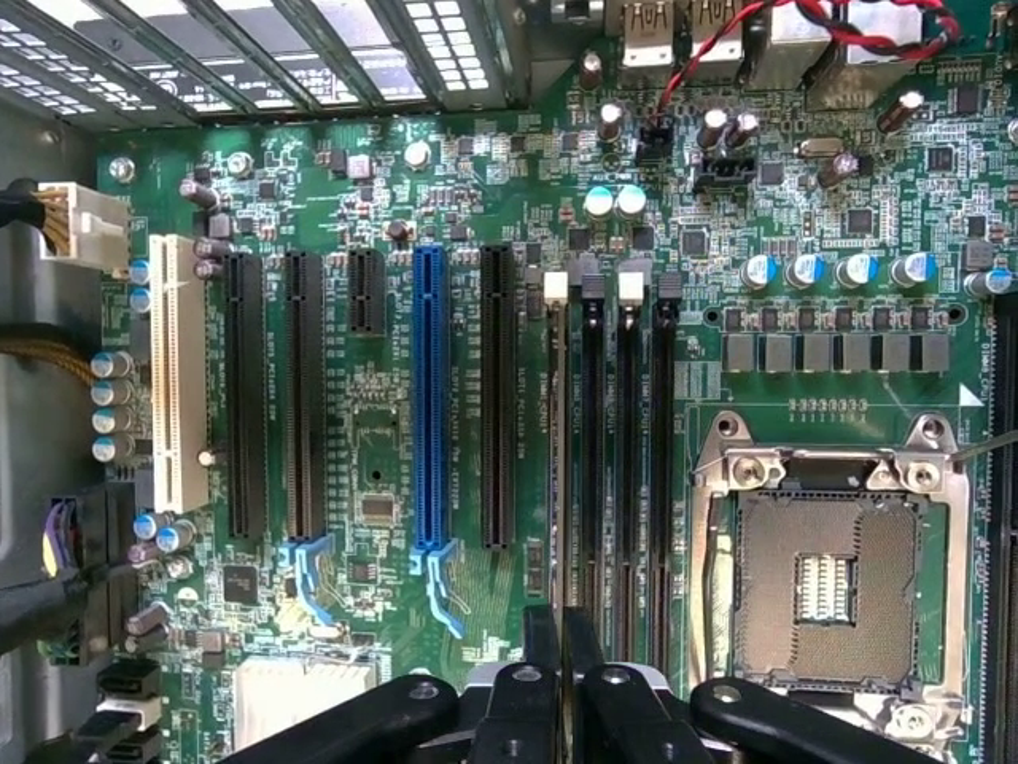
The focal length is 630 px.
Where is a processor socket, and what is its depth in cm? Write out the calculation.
Pixel: (829, 572)
Endpoints: (689, 580), (969, 584)
Span in the image = √((969 − 689)² + (584 − 580)²) = 280 px
Physical span ≈ 7.9 cm
Depth = focal length × physical span ÷ span in the image = 630 × 7.9 ÷ 280 = 17.8 cm
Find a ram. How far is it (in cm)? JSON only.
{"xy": [559, 462], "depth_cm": 18.6}
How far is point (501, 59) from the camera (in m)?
0.163
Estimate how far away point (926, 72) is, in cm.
17.4
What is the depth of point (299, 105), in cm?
19.0
